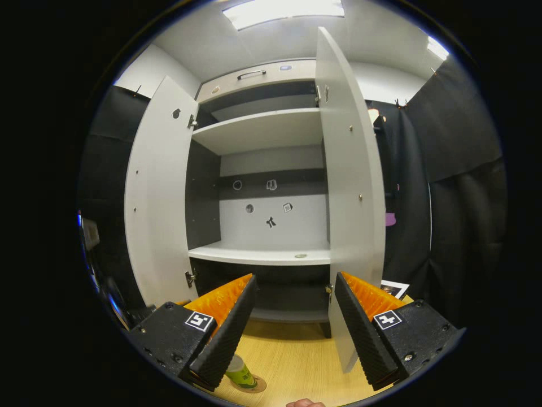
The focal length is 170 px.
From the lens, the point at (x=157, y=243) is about 0.42 metres away.
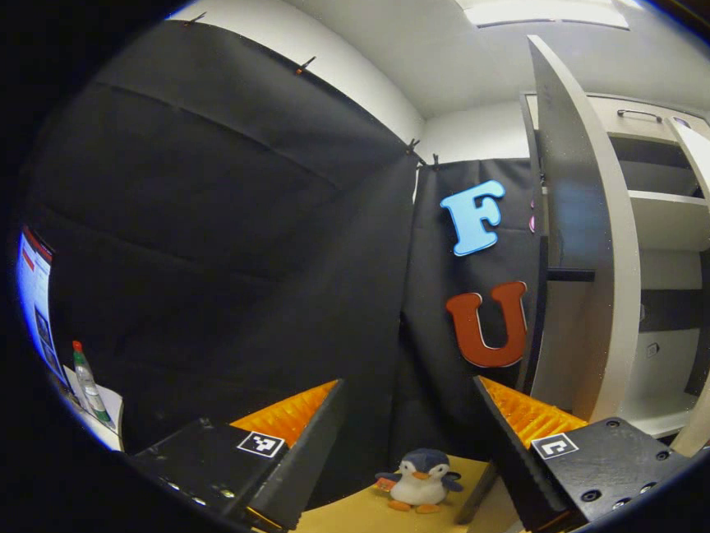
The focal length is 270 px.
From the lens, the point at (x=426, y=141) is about 1.79 metres away.
